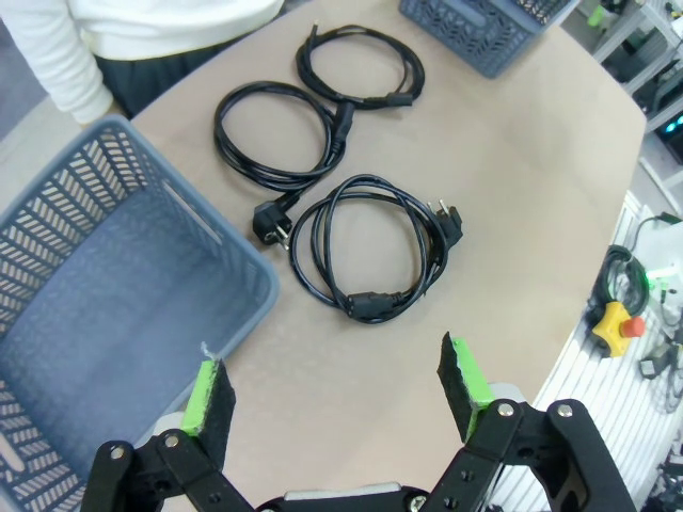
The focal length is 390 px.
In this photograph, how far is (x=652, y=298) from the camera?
65.6 cm

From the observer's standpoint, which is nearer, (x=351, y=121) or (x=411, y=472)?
(x=411, y=472)

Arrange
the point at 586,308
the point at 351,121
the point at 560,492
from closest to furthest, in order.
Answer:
1. the point at 560,492
2. the point at 351,121
3. the point at 586,308

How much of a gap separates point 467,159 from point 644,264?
54.0cm

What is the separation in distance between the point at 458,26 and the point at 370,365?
490mm

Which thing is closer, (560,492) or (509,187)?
(560,492)

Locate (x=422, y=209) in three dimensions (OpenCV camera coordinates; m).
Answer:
(0.086, -0.058, 0.418)

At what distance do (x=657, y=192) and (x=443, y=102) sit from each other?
5.941 feet

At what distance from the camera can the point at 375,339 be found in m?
0.400

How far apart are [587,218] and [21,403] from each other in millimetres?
786

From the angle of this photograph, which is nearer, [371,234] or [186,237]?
[186,237]

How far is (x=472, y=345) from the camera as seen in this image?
0.418 m

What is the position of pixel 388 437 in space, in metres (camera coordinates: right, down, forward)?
(0.047, 0.184, 0.375)

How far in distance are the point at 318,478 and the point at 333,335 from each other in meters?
0.151

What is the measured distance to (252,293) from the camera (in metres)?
0.382

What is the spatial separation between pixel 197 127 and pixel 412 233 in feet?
0.931

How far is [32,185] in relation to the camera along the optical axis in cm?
24.6

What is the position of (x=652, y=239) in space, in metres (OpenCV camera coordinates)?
(0.692, -0.051, 0.671)

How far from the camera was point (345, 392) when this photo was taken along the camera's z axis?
0.380 m

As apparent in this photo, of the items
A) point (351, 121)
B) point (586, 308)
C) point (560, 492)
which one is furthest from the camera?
point (586, 308)

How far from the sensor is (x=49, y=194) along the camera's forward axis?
0.881 ft

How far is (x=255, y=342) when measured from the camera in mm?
375

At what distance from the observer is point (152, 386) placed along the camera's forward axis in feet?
1.120
